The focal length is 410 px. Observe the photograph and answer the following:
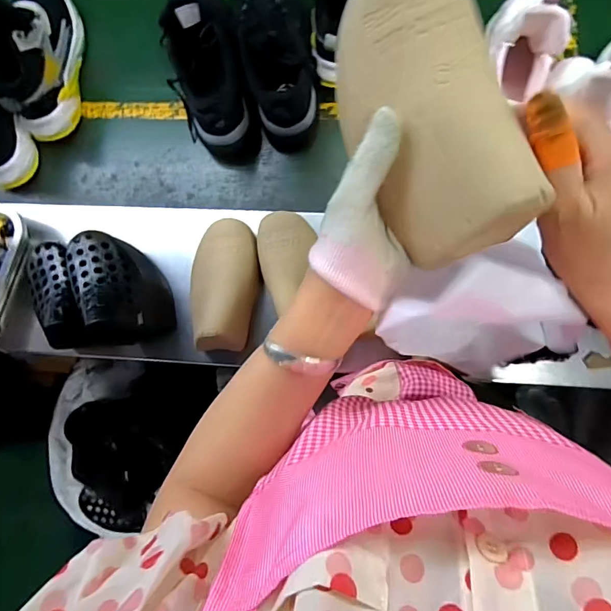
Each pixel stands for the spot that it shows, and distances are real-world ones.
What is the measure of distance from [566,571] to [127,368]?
0.857 m

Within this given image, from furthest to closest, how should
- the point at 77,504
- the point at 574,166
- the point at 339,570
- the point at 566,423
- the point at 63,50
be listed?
the point at 566,423 → the point at 77,504 → the point at 63,50 → the point at 574,166 → the point at 339,570

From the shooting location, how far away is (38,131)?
2.124 feet

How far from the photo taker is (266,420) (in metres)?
0.296

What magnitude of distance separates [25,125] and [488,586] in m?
0.820

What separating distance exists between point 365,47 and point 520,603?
0.289m

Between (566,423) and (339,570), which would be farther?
(566,423)

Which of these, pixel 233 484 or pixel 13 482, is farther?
pixel 13 482

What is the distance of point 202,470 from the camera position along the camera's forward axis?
306mm

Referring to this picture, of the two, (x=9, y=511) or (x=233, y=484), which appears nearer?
(x=233, y=484)

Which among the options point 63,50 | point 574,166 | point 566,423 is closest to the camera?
point 574,166

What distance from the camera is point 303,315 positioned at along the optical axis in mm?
292

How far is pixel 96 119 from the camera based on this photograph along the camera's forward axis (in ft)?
2.231

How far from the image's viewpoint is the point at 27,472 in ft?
4.734

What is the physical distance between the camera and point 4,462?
1.392 metres

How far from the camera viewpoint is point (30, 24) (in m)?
0.586

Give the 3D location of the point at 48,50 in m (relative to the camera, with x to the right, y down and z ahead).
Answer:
(-0.395, -0.393, 0.609)

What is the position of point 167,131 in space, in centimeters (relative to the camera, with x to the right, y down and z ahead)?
(-22.8, -28.9, 66.4)

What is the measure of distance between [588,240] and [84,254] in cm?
52.4

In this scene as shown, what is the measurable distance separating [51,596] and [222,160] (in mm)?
577

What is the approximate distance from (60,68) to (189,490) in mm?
683

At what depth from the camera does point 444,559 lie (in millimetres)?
182

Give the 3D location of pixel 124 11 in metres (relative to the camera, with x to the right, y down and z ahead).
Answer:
(-0.312, -0.506, 0.681)
